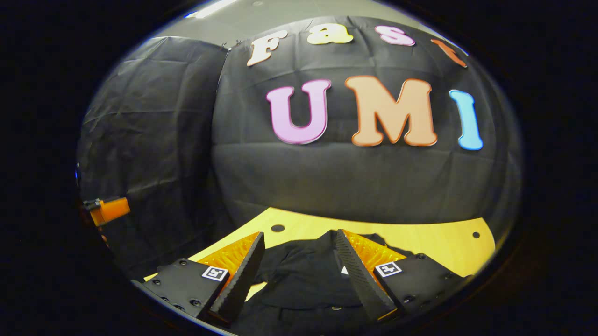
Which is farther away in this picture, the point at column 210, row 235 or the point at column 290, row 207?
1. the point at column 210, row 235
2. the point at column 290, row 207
1.
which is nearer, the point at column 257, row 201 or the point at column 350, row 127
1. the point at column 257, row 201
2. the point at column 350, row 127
2.
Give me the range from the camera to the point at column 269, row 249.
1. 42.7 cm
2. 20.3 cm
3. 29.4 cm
1.
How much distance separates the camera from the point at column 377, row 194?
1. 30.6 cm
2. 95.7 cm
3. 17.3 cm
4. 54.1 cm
4.
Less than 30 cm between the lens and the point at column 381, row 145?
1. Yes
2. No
2.
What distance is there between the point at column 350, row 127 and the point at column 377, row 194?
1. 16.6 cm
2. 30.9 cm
2.
